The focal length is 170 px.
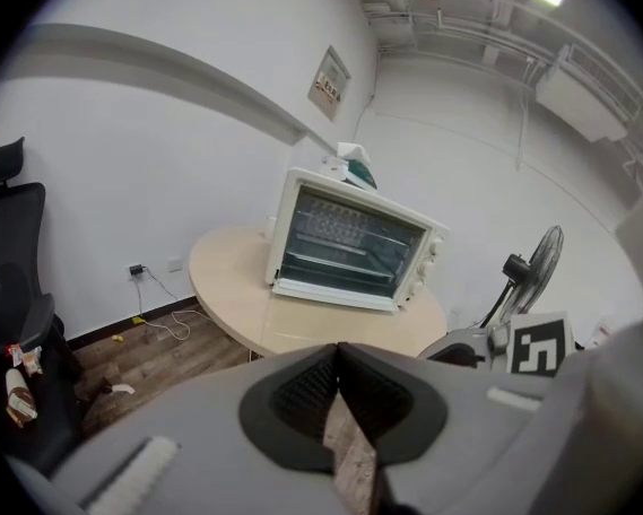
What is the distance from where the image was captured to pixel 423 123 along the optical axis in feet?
4.378

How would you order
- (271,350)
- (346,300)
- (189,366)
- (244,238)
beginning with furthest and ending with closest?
(189,366) → (244,238) → (346,300) → (271,350)

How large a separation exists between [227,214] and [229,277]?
2.846ft

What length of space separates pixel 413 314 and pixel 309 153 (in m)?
1.423

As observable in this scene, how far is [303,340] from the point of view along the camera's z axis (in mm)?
275

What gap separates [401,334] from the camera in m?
0.356

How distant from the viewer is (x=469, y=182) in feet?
4.140

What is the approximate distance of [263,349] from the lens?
0.239 meters

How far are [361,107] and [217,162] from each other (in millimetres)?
1633

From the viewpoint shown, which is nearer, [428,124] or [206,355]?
[206,355]

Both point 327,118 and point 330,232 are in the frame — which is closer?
point 330,232

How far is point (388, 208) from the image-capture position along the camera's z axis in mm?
335

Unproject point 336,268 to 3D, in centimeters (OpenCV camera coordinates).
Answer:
(3.7, 2.7, 43.2)

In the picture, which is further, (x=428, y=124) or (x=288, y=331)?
(x=428, y=124)

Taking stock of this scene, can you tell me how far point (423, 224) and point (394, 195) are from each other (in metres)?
1.471

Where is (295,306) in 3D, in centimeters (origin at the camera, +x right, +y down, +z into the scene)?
(-5.6, 10.5, 35.5)

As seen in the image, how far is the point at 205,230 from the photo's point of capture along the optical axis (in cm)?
96.4

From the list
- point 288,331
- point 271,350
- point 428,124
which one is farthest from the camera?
point 428,124

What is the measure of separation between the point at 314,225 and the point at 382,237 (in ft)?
0.567

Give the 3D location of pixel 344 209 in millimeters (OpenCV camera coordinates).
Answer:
(50, -107, 370)

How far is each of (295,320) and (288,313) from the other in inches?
0.86

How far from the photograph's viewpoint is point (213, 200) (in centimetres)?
92.9

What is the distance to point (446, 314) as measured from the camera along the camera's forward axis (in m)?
1.559
